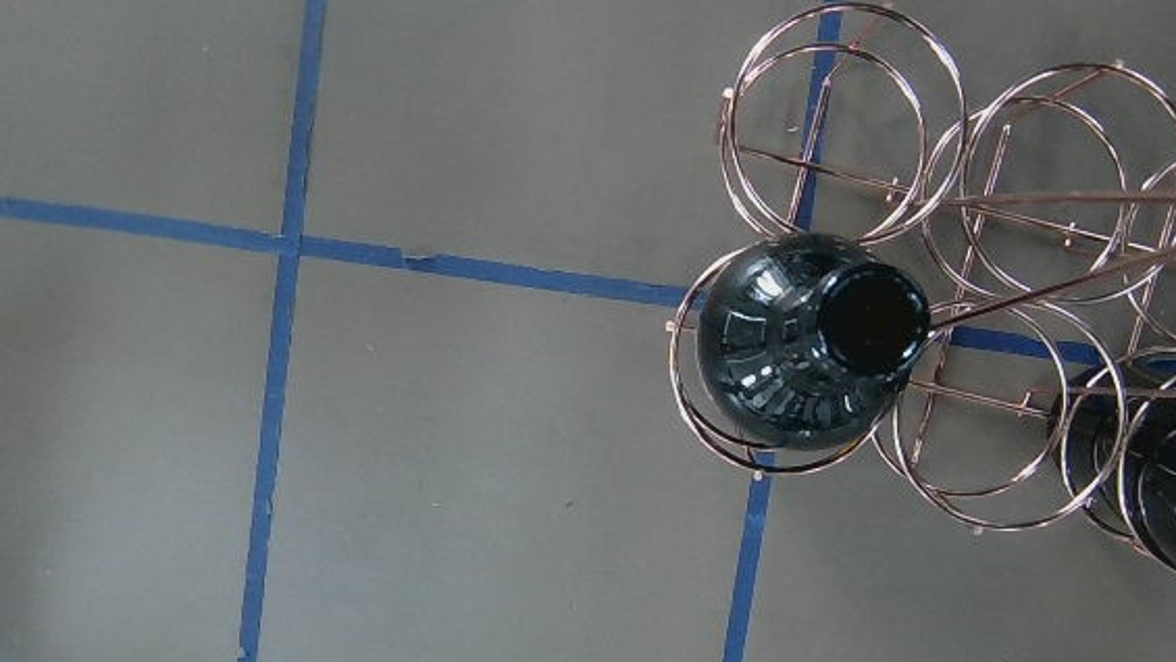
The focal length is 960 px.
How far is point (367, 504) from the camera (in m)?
0.481
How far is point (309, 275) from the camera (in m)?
0.470
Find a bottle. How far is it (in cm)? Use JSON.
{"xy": [812, 325], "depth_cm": 21.7}
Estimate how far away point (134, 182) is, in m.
0.467
